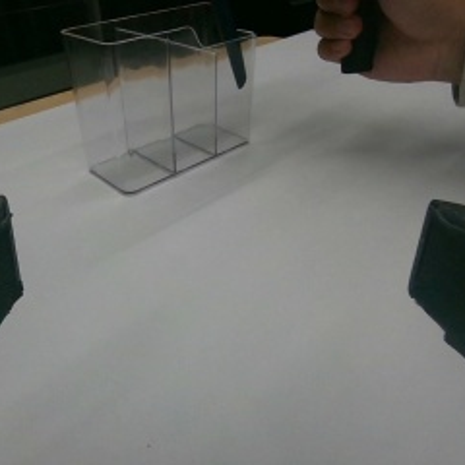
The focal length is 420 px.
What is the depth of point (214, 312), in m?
0.207
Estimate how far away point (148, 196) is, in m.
0.298
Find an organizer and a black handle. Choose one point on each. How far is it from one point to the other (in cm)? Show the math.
Organizer: pixel (161, 101), depth: about 27.8 cm
Black handle: pixel (357, 62), depth: about 30.7 cm
Gap across the image: about 14.7 cm
Depth gap = 30.7 - 27.8 = 2.9 cm
Distance = sqrt(gap across the image^2 + depth gap^2) = sqrt(14.7^2 + 2.9^2) = 15.0 cm
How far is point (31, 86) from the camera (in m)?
1.756
